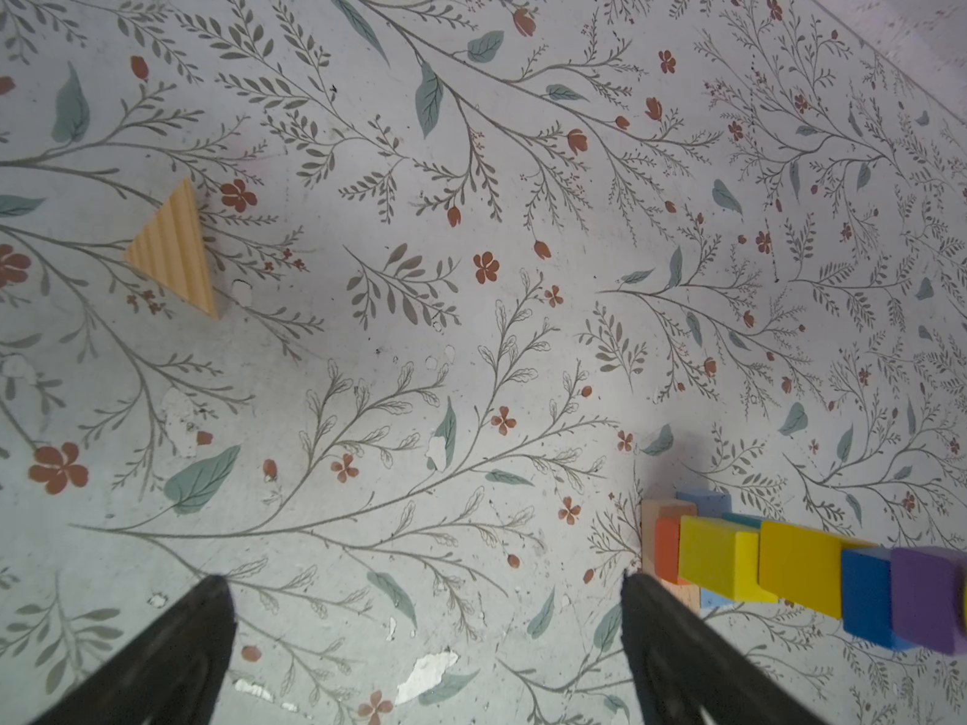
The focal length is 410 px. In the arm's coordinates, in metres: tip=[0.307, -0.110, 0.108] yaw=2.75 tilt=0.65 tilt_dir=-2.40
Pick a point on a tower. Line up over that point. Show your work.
Tower: at (800, 567)
Spot straight below the gripper: (356, 505)
Error right in the picture ~ 0.181 m
Error up in the picture ~ -0.023 m
Picture right, in the arm's axes = (cos(yaw), sin(yaw)) = (cos(2.75), sin(2.75)) = (-0.924, 0.382)
Picture up, in the arm's axes = (-sin(yaw), cos(yaw)) = (-0.382, -0.924)
Move = error right * picture right + error up * picture up = 0.181 * (-0.924, 0.382) + (-0.023) * (-0.382, -0.924) = (-0.158, 0.090) m
Target = tip + move = (0.307, -0.110) + (-0.158, 0.090) = (0.149, -0.020) m
Distance to move = sqrt((-0.158)**2 + 0.090**2) = 0.182 m
Lined up before moving (within 0.02 m)? 0.182 >= 0.02, so no
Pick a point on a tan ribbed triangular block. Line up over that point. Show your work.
Tan ribbed triangular block: at (177, 252)
Spot straight below the gripper: (356, 505)
Error right in the picture ~ -0.077 m
Error up in the picture ~ 0.101 m
Picture right, in the arm's axes = (cos(yaw), sin(yaw)) = (cos(2.75), sin(2.75)) = (-0.924, 0.382)
Picture up, in the arm's axes = (-sin(yaw), cos(yaw)) = (-0.382, -0.924)
Move = error right * picture right + error up * picture up = -0.077 * (-0.924, 0.382) + 0.101 * (-0.382, -0.924) = (0.033, -0.123) m
Target = tip + move = (0.307, -0.110) + (0.033, -0.123) = (0.340, -0.233) m
Distance to move = sqrt(0.033**2 + (-0.123)**2) = 0.127 m
Lined up before moving (within 0.02 m)? 0.127 >= 0.02, so no
